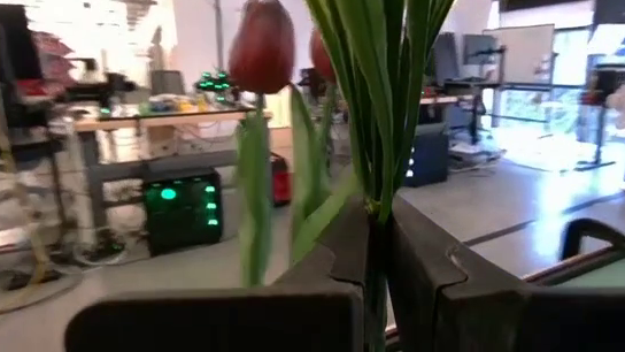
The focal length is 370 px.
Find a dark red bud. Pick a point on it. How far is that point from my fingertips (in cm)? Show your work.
Where the fingertips would meet: at (377, 213), depth: about 11.0 cm
Dark red bud: at (262, 44), depth: about 17.4 cm
Ahead = object depth - fingertip depth = 17.4 - 11.0 = 6.4 cm
Right of the fingertips: about -4.8 cm
Down from the fingertips: about -6.8 cm
Distance = sqrt(ahead^2 + right^2 + down^2) = sqrt(6.4^2 + (-4.8)^2 + (-6.8)^2) = 10.5 cm
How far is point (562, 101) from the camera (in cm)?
411.5
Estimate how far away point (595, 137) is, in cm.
391.4
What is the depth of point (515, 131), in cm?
451.0
